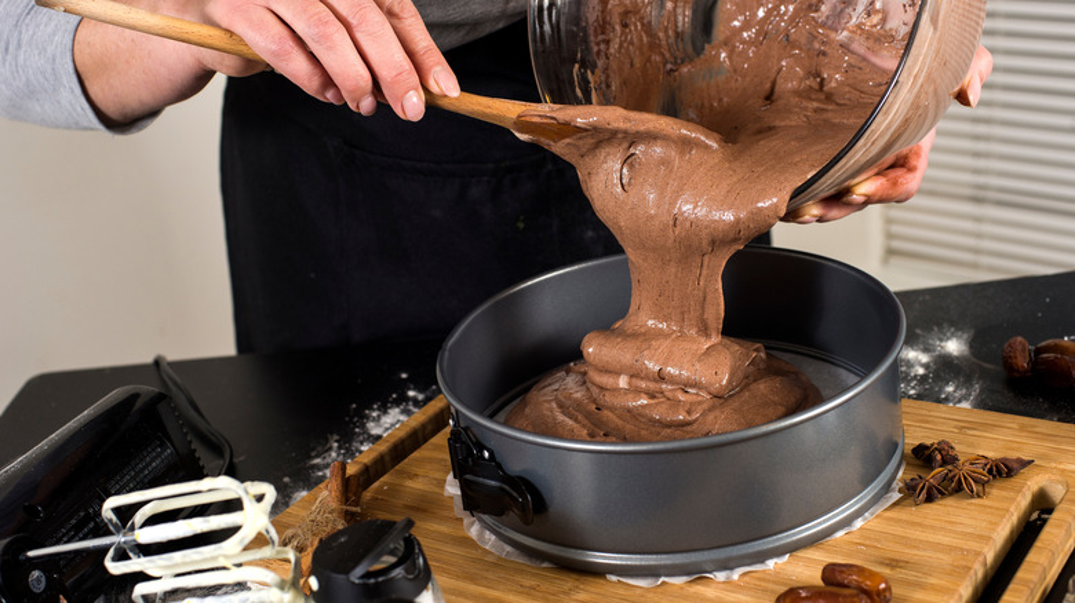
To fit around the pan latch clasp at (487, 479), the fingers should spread 26 mm.
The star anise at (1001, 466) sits 812 mm from the camera.
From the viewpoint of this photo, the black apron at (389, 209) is 1082 mm away.
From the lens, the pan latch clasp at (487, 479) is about 785 mm away.
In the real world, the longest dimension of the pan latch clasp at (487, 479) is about 58 mm.
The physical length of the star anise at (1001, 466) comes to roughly 30 mm.
